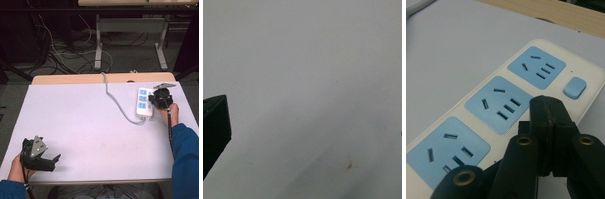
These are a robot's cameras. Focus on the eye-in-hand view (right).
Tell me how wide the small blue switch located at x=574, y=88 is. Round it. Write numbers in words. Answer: One centimetre
